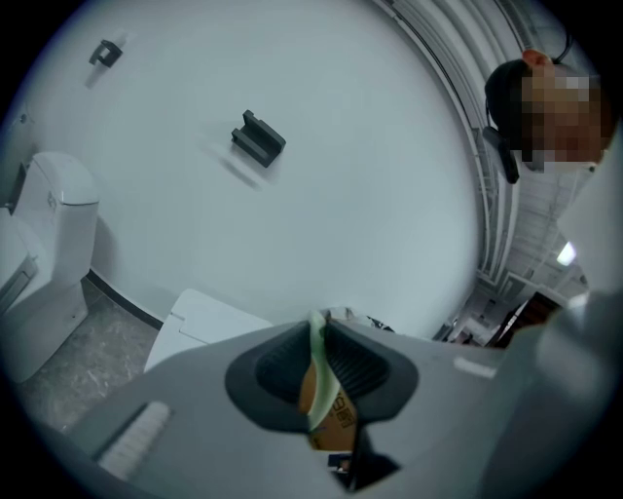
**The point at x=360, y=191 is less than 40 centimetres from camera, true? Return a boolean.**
false

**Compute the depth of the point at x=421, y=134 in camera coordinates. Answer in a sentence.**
The depth at the point at x=421, y=134 is 63.8 centimetres.

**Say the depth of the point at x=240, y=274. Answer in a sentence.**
The distance from the camera to the point at x=240, y=274 is 59.5 centimetres.

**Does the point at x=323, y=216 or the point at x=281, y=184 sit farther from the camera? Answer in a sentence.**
Seen from the camera, of the point at x=323, y=216 and the point at x=281, y=184 the further one is the point at x=323, y=216.

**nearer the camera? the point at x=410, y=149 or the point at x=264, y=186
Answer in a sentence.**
Comparing the point at x=410, y=149 with the point at x=264, y=186, the nearer to the camera is the point at x=264, y=186.

